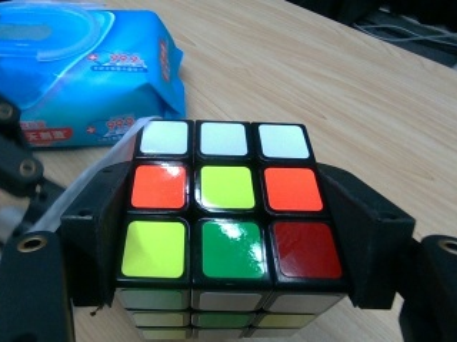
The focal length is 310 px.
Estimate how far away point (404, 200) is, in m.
0.23
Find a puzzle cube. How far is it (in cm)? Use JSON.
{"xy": [223, 207], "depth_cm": 7.5}
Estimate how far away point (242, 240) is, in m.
0.07
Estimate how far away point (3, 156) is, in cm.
9.8
